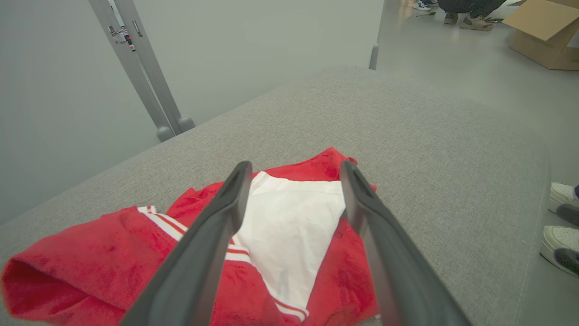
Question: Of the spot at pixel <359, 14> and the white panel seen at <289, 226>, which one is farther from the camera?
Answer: The spot at pixel <359, 14>, by depth.

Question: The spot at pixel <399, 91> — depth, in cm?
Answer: About 45.5cm.

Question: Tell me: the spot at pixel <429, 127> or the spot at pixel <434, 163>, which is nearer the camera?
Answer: It looks like the spot at pixel <434, 163> is nearer.

